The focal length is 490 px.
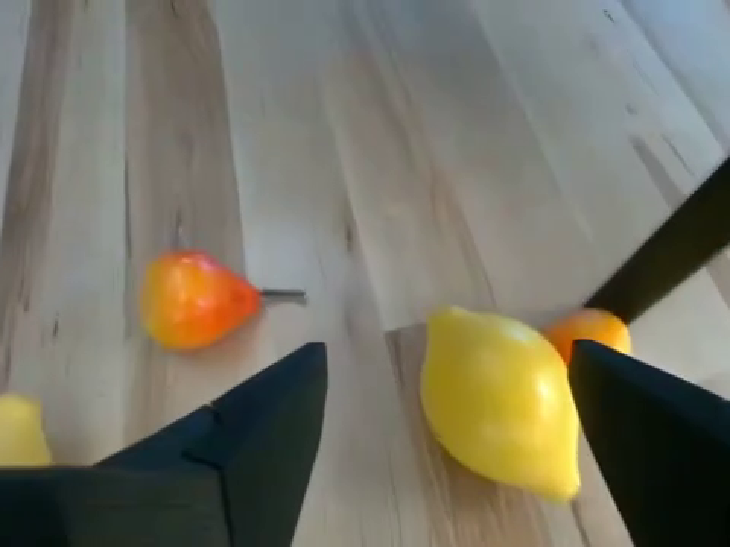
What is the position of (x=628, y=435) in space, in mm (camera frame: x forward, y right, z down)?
(80, 45, 28)

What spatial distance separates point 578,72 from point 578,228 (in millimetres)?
98

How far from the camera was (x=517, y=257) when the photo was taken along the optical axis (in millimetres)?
192

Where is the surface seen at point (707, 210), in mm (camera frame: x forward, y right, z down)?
(110, 82, -15)

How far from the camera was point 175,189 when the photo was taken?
0.209 meters

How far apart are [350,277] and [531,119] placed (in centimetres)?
11.8

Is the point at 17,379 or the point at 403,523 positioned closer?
the point at 403,523

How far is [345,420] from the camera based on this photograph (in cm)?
16.4

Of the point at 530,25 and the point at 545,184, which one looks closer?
the point at 545,184

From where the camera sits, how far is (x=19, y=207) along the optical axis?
0.205 meters

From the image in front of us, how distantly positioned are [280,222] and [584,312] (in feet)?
0.390

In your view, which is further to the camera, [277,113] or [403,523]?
[277,113]

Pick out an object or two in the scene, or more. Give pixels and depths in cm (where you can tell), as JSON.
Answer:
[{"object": "orange-red fruit", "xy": [196, 298], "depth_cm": 15.9}, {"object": "yellow lemon", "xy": [501, 398], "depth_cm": 12.9}, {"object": "tiny orange fruit", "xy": [587, 330]}]

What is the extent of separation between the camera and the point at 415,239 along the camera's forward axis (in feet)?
0.645

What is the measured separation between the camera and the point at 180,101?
0.763ft

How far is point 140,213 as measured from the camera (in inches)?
8.01

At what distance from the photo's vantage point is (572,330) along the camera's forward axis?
153 millimetres

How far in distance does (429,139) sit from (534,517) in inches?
6.17
